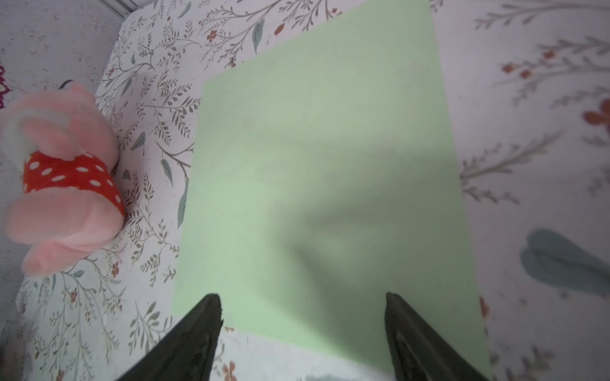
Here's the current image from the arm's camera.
1. If the pink plush toy slid a bit rightward in the camera's view, would the room between it and the gripper become smaller or larger?
A. larger B. smaller
B
2. Is nudging the pink plush toy to the right in the camera frame the way to close the gap between it and the gripper?
A. no B. yes
B
